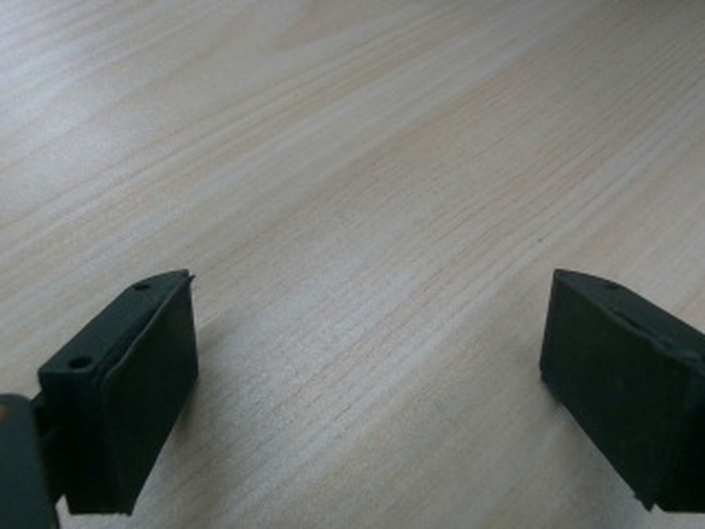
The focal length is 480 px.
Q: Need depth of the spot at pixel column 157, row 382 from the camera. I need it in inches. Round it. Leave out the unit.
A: 3
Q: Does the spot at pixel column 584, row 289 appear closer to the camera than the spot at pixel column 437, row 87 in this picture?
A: Yes.
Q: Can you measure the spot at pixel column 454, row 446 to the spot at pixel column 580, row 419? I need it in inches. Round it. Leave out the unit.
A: 1
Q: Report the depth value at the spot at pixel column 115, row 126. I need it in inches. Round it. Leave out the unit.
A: 5
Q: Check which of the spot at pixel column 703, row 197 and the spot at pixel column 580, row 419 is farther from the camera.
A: spot at pixel column 703, row 197
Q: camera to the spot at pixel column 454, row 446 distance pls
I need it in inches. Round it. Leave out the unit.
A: 4
